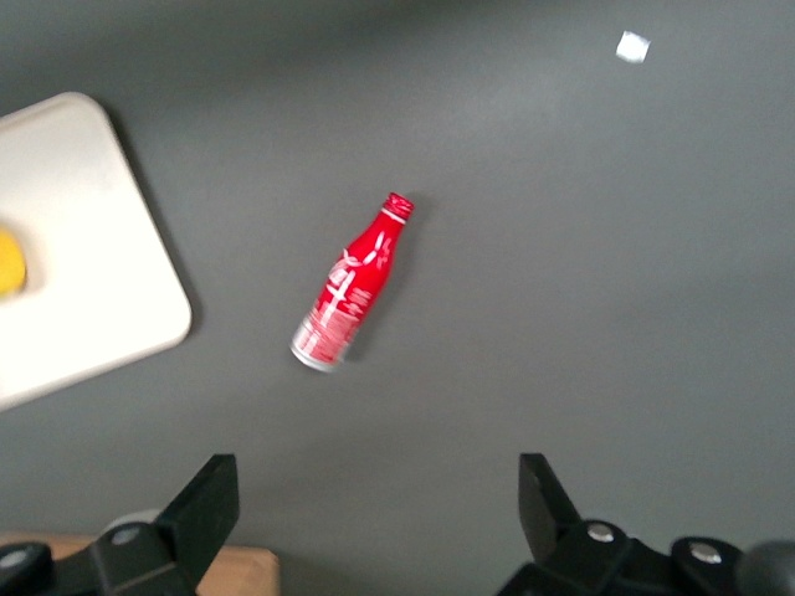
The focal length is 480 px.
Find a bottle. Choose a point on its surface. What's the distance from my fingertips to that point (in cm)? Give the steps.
Where the fingertips would meet: pixel (373, 463), depth ≈ 15.5 cm
Bottle: pixel (360, 272), depth ≈ 44.5 cm
Forward = object depth - fingertip depth = 44.5 - 15.5 = 29.0 cm
Right of the fingertips ≈ -2.9 cm
Down from the fingertips ≈ -7.8 cm
Straight-line distance = sqrt(forward^2 + right^2 + down^2) = sqrt(29.0^2 + (-2.9)^2 + (-7.8)^2) = 30.2 cm
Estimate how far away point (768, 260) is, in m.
0.48
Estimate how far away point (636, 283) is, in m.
0.49
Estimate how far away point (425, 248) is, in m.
0.49
